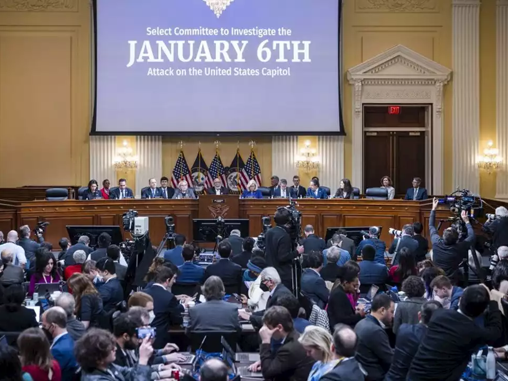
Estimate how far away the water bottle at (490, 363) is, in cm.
527.3
